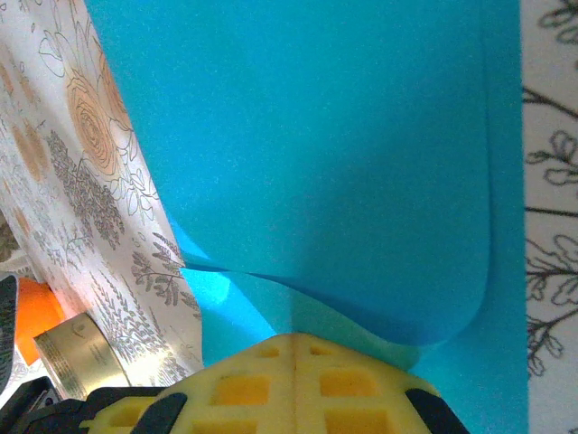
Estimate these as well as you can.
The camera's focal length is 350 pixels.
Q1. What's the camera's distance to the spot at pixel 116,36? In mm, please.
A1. 100 millimetres

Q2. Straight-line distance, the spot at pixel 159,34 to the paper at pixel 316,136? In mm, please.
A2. 52 millimetres

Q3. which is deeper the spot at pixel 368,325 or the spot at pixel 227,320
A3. the spot at pixel 227,320

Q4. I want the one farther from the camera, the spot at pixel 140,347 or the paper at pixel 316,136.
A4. the spot at pixel 140,347

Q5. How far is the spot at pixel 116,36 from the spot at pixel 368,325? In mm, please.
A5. 103 millimetres

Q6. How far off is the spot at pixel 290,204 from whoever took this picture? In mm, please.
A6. 79 millimetres

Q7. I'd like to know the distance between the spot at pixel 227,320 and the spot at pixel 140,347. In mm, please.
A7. 139 millimetres

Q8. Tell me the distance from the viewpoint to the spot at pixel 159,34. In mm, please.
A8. 87 millimetres

